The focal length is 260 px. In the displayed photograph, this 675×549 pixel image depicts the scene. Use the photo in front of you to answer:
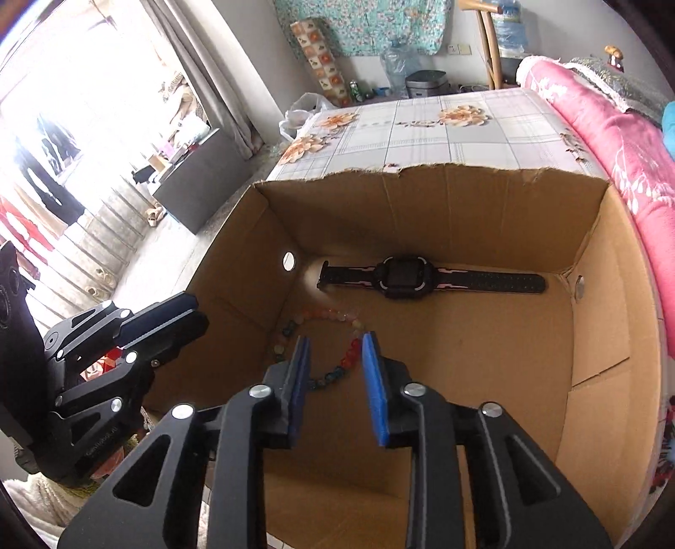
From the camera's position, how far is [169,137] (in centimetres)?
141.7

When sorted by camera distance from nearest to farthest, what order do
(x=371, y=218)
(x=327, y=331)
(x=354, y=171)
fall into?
(x=354, y=171) < (x=371, y=218) < (x=327, y=331)

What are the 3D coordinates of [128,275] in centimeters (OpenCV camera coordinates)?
(-175.9, -3.9, 170.1)

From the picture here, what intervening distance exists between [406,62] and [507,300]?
1.80m

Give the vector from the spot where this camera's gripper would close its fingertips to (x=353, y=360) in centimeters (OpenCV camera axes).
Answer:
(1.5, 3.3, 8.8)

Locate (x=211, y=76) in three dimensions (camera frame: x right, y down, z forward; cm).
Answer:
(-79.2, -131.3, 114.7)

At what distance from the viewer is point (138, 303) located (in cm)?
138.0

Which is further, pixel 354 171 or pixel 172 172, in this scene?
pixel 172 172

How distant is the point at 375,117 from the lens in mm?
463

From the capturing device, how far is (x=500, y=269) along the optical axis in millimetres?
204

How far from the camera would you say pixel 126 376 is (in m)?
0.09

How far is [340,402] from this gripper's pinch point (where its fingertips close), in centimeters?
9.9

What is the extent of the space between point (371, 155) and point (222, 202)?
137.8cm

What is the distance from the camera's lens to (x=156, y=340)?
4.33 inches

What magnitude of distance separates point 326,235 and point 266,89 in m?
1.64

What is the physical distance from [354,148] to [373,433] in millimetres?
423

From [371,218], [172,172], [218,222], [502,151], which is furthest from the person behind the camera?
[218,222]

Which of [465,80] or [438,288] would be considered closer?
[438,288]

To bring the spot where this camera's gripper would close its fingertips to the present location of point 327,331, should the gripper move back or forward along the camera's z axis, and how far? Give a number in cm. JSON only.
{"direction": "forward", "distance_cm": 11.2}

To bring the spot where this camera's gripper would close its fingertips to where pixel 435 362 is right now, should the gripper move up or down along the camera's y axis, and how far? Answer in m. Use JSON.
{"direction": "down", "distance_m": 0.030}

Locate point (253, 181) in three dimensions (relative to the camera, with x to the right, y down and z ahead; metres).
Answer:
(-0.509, -0.615, 1.489)

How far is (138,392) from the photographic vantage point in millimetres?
86

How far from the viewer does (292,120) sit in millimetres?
1404

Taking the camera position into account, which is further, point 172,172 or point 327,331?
point 172,172

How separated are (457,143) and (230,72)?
1677 mm

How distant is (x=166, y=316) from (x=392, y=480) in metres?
0.20

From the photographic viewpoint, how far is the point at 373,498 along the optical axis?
0.14 meters
